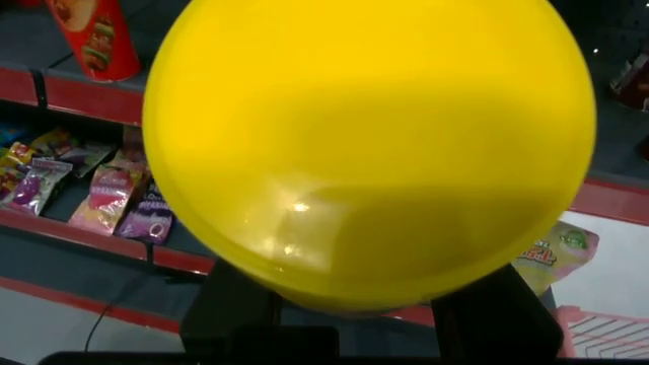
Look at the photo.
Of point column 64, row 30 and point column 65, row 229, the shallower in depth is point column 64, row 30.
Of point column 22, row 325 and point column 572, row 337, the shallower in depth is point column 572, row 337.
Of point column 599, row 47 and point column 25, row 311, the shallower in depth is point column 599, row 47.
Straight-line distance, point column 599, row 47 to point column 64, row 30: 762 millimeters.
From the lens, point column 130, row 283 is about 1048 millimeters away.
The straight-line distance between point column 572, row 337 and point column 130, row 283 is 1126 millimeters.
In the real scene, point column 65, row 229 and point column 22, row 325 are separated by 597 millimeters, point to point.
